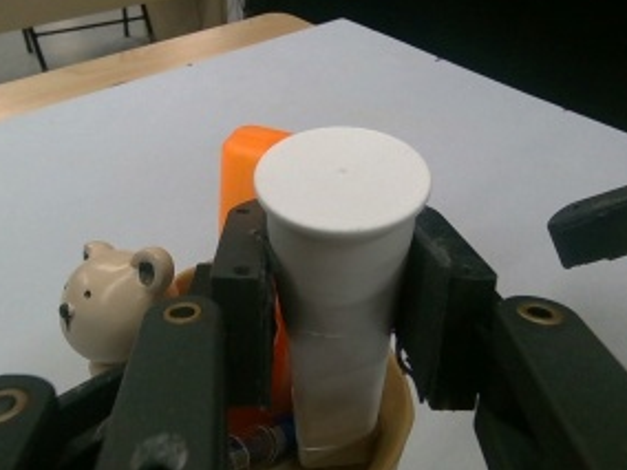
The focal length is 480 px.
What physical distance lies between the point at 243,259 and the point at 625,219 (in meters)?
0.152

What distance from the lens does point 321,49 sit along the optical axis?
1.495ft

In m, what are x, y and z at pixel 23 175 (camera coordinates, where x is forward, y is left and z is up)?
(0.281, 0.178, 0.037)

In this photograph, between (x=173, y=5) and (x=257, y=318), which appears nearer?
(x=257, y=318)

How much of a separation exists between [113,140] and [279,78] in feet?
0.507

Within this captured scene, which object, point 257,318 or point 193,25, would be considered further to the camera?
point 193,25

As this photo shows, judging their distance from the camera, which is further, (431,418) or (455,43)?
(455,43)

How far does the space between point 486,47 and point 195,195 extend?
3.028 feet

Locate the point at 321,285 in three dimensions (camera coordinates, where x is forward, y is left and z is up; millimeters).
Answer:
(84, -1, -9)

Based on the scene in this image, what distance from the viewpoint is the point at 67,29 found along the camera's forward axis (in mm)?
1969

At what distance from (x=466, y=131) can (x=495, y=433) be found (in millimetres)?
322

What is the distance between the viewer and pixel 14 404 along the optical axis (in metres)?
0.056

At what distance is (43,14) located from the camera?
132.1 cm

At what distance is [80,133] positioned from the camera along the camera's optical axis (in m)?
0.319

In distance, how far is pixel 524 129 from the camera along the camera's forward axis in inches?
14.73

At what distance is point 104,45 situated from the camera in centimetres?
196.9

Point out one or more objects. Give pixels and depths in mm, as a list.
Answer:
- tall white plastic tube (341,265): 81 mm

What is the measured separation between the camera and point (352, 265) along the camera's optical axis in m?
0.081
